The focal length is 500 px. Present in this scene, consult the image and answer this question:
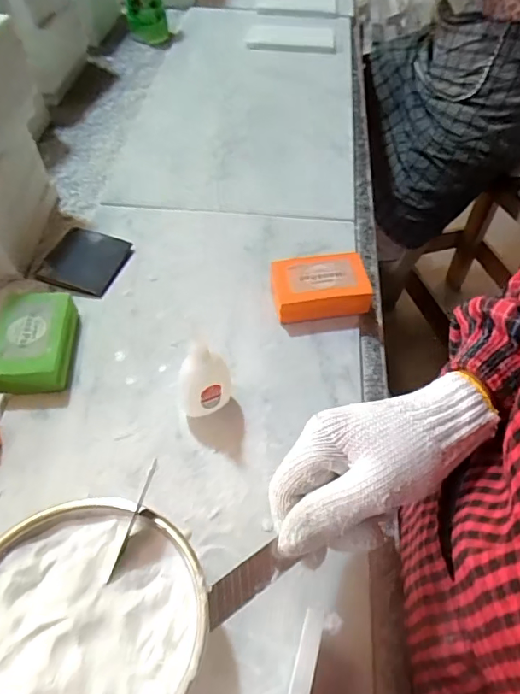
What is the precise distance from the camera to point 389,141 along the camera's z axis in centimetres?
113.2

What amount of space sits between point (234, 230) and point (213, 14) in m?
0.71

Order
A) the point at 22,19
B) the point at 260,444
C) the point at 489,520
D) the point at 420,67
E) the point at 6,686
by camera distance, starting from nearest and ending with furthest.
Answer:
the point at 489,520 → the point at 6,686 → the point at 260,444 → the point at 22,19 → the point at 420,67

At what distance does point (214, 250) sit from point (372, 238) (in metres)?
0.19

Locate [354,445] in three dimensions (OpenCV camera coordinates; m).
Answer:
(0.052, 0.054, 0.264)

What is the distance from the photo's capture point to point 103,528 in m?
0.33

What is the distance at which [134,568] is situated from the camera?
31.1 cm

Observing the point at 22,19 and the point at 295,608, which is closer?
the point at 295,608

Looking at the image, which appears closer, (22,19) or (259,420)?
(259,420)

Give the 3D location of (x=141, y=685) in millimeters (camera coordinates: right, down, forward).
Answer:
(-65, 188, 268)

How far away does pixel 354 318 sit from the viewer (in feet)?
1.63

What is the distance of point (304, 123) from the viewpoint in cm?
73.5

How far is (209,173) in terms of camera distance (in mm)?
660

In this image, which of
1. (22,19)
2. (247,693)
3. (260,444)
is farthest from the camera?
(22,19)

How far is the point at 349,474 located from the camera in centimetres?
26.2

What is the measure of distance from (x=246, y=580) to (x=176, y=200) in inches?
19.45

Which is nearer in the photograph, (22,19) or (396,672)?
(396,672)

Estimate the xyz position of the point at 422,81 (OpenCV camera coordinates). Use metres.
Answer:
(0.331, -0.535, 1.017)

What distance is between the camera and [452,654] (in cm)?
26.0

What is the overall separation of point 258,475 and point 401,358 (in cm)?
110.0

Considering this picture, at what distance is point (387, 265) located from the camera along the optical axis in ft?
3.81

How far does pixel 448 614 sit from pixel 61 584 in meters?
0.23

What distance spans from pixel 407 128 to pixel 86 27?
0.63m
